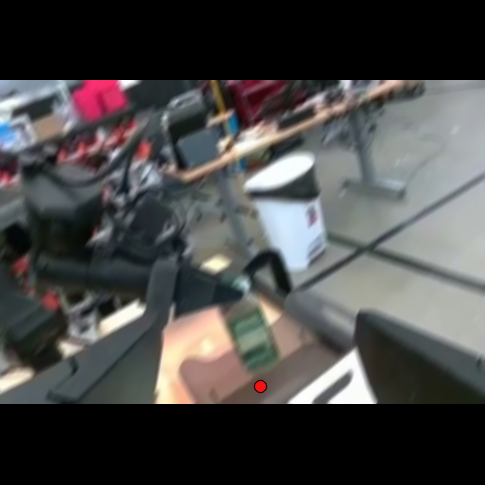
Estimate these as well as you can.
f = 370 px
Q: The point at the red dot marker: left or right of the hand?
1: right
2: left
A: 1: right
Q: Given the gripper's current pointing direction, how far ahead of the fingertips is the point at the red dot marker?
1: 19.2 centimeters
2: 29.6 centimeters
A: 2: 29.6 centimeters
